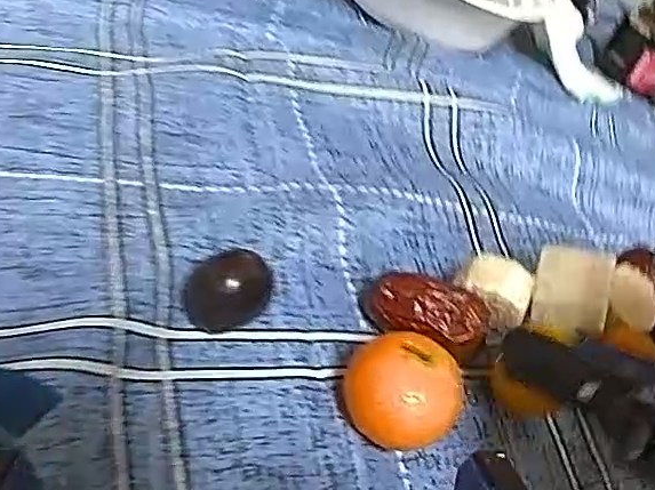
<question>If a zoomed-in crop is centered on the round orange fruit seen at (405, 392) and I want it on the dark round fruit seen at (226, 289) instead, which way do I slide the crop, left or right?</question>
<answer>Left</answer>
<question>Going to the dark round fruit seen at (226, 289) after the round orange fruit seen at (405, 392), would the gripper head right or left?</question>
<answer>Left</answer>
